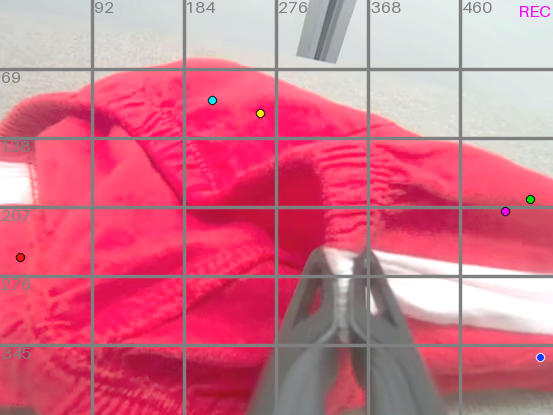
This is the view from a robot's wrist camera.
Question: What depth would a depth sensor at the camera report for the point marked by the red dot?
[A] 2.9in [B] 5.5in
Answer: B

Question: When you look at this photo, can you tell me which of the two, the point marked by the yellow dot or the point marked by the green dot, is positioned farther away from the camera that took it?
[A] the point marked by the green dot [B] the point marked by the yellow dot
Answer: B

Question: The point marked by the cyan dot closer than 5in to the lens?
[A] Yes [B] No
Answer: B

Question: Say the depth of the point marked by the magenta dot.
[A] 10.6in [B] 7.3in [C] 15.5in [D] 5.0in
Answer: D

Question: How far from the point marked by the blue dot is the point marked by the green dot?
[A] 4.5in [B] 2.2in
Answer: B

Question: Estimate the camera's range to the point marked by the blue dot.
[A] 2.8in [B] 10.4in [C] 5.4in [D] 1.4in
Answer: C

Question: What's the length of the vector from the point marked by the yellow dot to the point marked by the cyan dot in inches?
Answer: 0.7in

